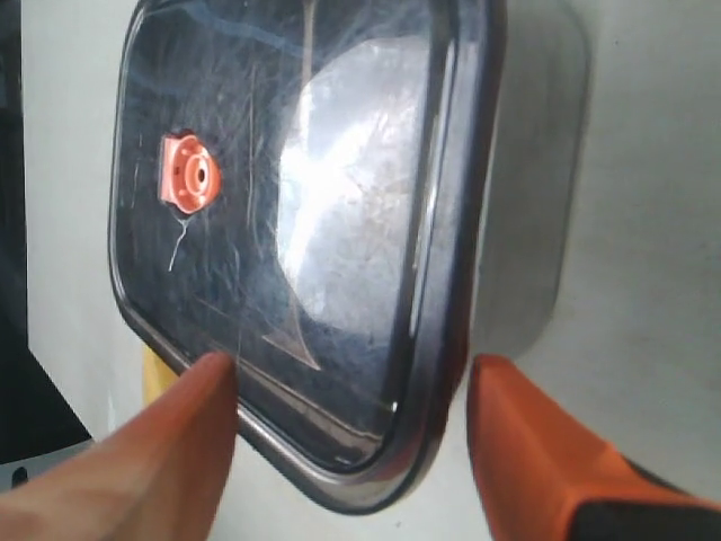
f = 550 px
What is the depth gap between the gripper fingertips and the lid seen at column 308, row 242, along the approach direction only? Tell me briefly.
Answer:
Around 4.4 centimeters to go.
Give the vertical distance between the gripper's pointing direction and the lid seen at column 308, row 242 in the hand-mounted camera view. Tell me briefly.
Answer:
Roughly 1.9 centimeters up.
how much left or right till im lined up with the lid seen at column 308, row 242
Tell me briefly.
Answer:
Something like 1.3 centimeters to the left.
